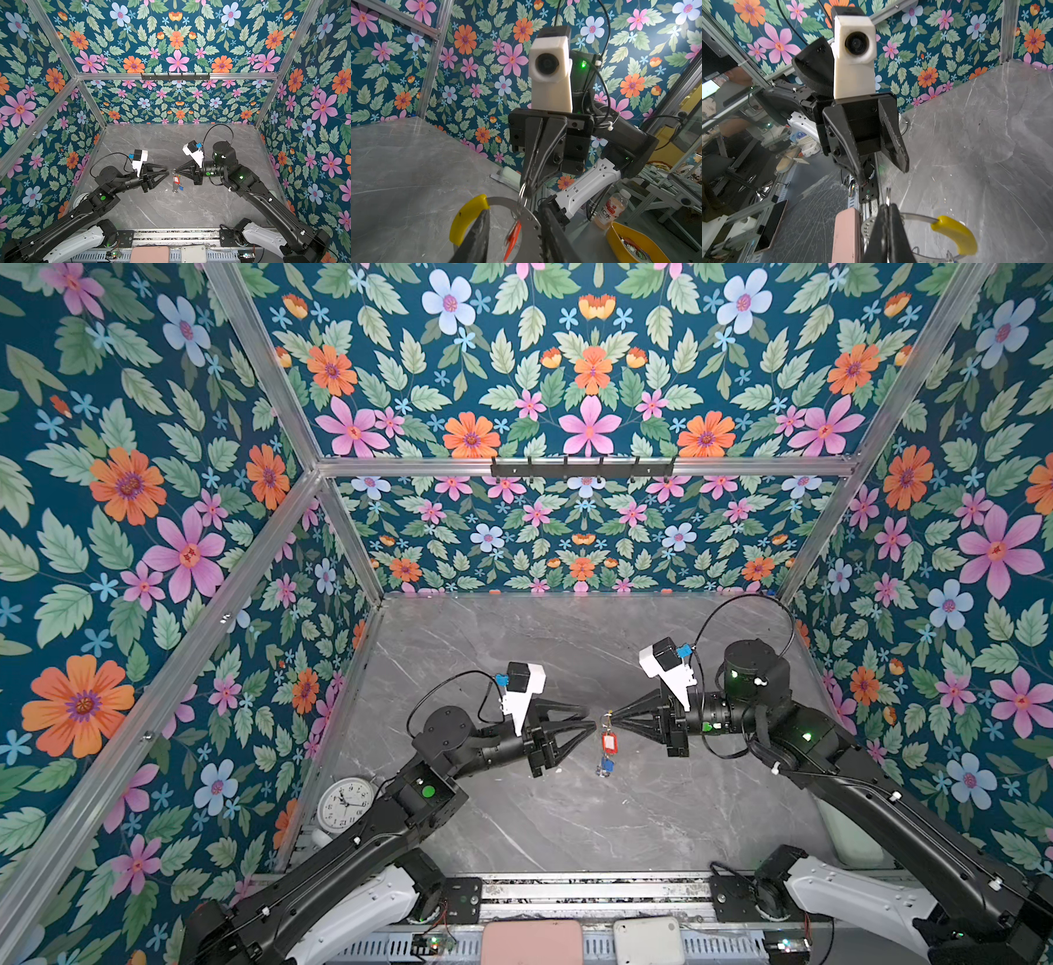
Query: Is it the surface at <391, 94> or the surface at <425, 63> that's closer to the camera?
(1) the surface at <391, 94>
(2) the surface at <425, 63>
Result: 1
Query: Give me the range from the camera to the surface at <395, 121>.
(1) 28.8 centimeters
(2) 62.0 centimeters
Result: 2
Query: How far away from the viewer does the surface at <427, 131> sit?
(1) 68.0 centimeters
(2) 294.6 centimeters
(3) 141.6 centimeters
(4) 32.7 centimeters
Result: 1
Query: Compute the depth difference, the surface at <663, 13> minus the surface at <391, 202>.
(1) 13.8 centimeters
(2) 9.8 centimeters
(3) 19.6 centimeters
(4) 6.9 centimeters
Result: 3
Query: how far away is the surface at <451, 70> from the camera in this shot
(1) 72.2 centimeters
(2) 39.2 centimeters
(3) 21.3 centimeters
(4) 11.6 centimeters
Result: 1
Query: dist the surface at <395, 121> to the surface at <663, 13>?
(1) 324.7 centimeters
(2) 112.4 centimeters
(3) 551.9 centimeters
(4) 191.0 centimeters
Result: 2
